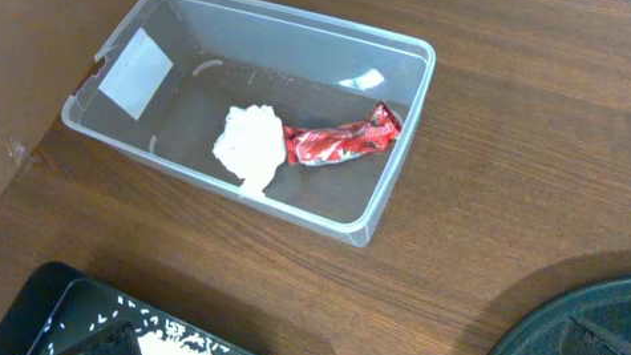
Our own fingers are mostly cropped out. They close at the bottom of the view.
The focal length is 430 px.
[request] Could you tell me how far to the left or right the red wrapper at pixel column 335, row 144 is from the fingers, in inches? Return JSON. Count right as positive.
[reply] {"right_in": -0.7}
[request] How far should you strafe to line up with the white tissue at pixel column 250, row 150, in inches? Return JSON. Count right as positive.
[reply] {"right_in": -4.2}
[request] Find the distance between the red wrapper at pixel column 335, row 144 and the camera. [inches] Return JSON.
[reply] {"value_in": 16.9}
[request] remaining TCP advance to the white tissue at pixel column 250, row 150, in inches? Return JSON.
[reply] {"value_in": 13.6}
